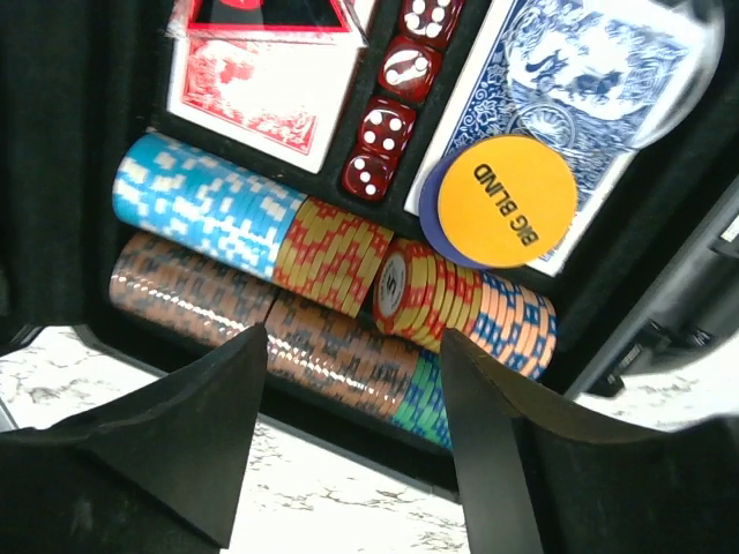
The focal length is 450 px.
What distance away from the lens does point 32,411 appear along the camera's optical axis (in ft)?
1.078

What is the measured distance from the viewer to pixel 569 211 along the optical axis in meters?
0.157

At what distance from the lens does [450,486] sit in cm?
21.0

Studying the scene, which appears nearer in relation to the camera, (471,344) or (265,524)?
(471,344)

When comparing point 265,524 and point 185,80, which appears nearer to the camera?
point 185,80

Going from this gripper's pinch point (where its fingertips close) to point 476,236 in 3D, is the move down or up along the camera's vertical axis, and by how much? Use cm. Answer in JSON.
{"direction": "up", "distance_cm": 3.6}

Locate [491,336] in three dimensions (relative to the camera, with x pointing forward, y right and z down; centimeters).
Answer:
(17.3, 4.5, 2.1)

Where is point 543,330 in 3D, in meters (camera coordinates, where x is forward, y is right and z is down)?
(0.171, 0.065, 0.018)

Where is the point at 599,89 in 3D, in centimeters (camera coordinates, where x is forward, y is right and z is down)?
(14.2, 7.2, -6.1)

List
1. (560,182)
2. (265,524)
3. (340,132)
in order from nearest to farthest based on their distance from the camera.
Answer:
1. (560,182)
2. (340,132)
3. (265,524)

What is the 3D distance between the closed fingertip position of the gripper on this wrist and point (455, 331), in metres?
0.034

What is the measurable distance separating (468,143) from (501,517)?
123mm

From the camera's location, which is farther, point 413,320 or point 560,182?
point 413,320

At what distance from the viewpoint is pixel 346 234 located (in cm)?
17.4

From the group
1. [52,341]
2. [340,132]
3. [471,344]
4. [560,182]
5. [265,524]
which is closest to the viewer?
[471,344]

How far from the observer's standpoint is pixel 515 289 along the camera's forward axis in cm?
17.9

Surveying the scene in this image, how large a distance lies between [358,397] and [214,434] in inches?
4.18

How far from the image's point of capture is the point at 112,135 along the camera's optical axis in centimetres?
17.0

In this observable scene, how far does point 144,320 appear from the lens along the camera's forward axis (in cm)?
21.4

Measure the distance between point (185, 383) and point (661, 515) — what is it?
0.086m

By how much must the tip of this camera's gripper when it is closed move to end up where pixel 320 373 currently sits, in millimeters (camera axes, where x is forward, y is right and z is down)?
(48, -16, 21)

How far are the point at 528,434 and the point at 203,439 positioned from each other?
2.51 inches

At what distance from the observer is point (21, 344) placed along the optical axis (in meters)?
0.197

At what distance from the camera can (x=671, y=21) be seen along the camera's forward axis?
130 mm

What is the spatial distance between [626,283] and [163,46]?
18.8 centimetres

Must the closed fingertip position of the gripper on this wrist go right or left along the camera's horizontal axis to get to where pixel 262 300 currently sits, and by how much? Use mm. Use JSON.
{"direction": "left", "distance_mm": 42}

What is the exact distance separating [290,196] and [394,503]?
8.65 inches
